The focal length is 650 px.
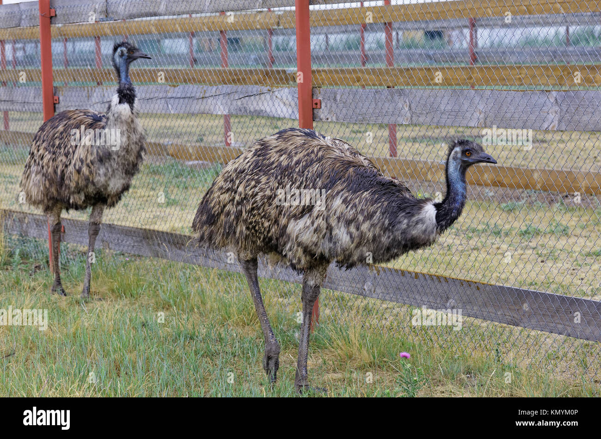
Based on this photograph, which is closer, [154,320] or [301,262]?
[301,262]

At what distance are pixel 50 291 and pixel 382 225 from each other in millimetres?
3657

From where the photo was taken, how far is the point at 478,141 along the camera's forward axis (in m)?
8.51

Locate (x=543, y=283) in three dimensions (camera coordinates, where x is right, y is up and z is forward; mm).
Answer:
(2111, -551, 5629)

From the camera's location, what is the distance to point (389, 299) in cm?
462

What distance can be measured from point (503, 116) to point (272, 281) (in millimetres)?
2499

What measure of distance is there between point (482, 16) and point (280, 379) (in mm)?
2761

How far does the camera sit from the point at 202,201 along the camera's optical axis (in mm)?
4426

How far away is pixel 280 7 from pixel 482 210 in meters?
4.05

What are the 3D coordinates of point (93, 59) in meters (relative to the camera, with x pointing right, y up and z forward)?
(-4.80, 3.70, 15.02)

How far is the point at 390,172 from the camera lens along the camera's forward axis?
593 centimetres

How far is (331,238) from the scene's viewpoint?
367 centimetres

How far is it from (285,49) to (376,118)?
399 inches

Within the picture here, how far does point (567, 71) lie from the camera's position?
400 cm

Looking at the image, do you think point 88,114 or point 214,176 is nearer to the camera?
point 88,114

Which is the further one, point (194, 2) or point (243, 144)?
point (243, 144)

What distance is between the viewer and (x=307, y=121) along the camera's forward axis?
15.6 ft

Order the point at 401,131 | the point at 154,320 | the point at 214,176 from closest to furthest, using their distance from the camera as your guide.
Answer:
the point at 154,320 → the point at 214,176 → the point at 401,131

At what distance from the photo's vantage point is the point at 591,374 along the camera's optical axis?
165 inches

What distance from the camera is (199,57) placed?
14500mm

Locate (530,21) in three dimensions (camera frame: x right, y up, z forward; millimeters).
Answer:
(5403, 4644, 15219)

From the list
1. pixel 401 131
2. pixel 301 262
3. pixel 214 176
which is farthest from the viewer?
pixel 401 131

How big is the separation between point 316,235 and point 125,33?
3.59 m
